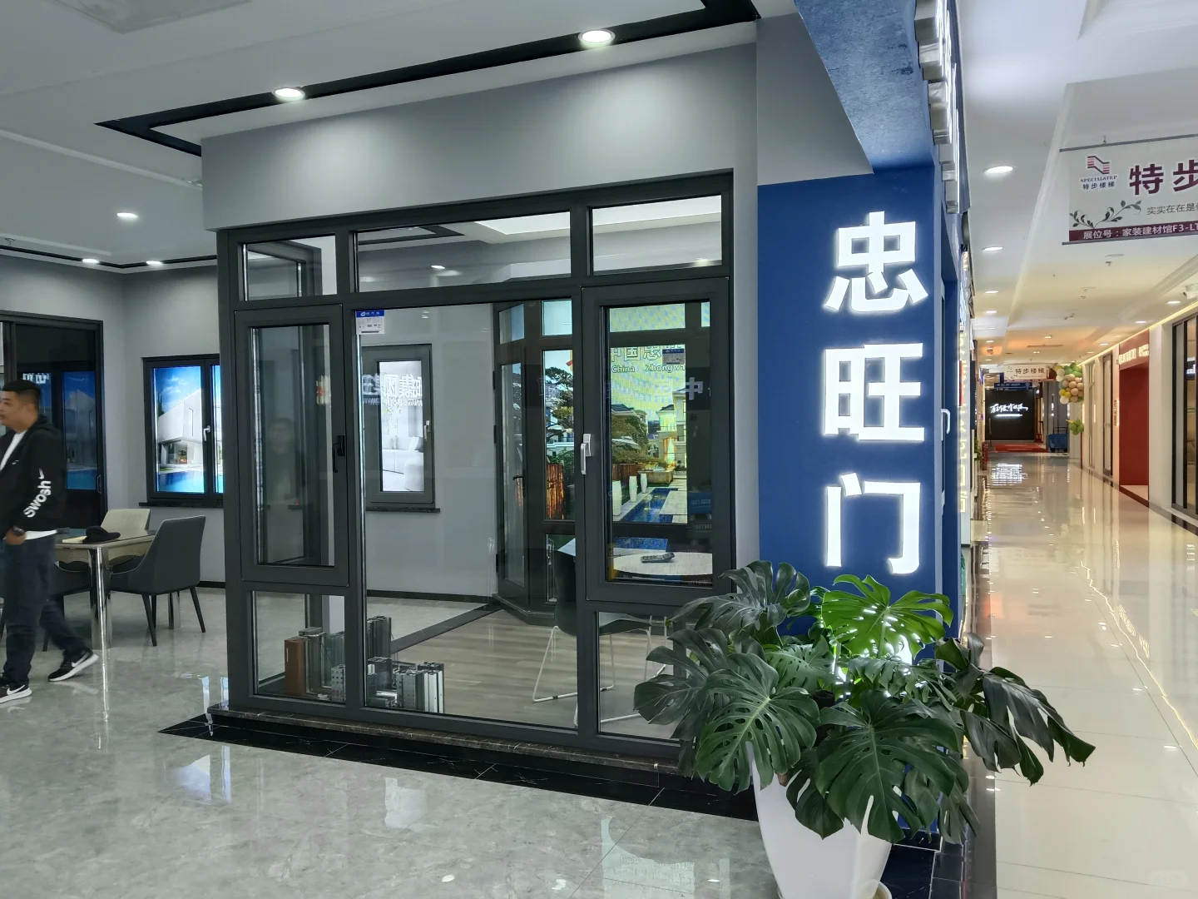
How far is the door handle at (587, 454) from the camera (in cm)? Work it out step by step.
Edge pixels: (587, 433), (586, 474)
True size ≈ 17.9 cm
Size in pixels = √((587 - 586)² + (474 - 433)²) = 41 px
Focal length ≈ 900 px
Depth = focal length × true size / size in pixels = 900 × 17.9 / 41 = 392.9 cm
